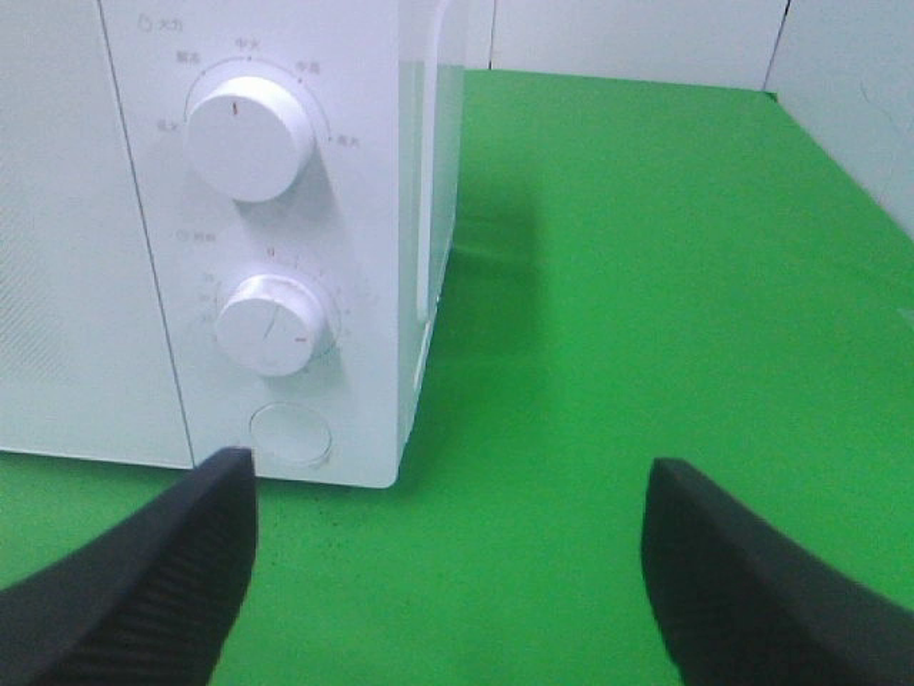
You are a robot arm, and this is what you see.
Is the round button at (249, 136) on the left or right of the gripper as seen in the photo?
I'd say left.
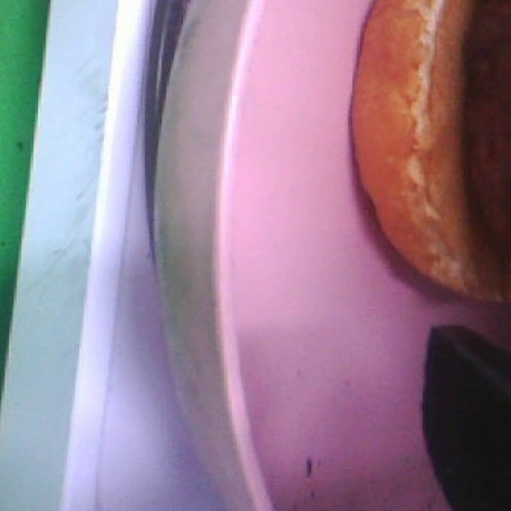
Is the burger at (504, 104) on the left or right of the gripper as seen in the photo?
I'd say right.
